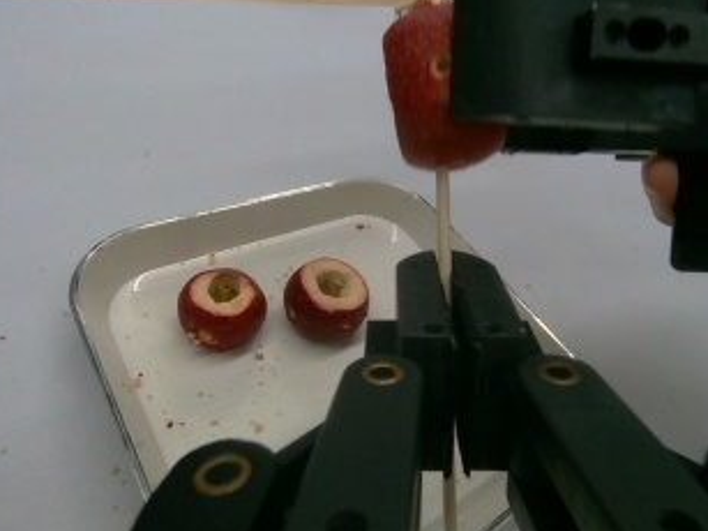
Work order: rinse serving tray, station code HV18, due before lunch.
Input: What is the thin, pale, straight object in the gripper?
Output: It is a thin wooden stick.
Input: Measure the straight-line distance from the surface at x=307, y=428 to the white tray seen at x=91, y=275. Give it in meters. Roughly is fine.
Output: 0.09 metres
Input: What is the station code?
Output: HV18
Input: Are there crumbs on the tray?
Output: Yes, small crumbs are scattered on the tray.
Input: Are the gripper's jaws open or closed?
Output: Closed on a stick
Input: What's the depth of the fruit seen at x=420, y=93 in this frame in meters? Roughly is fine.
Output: 0.09 metres
